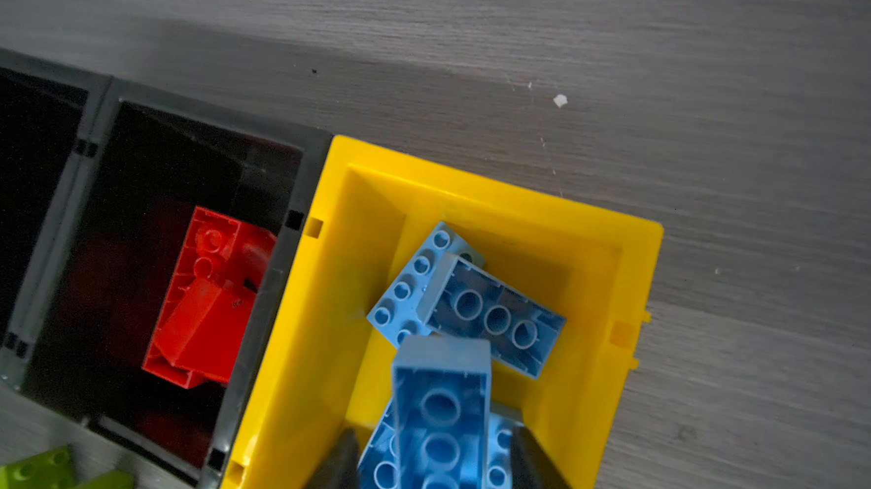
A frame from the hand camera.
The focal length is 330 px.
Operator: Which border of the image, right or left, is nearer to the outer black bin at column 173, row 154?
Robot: left
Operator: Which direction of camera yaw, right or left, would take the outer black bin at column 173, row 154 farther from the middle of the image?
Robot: right
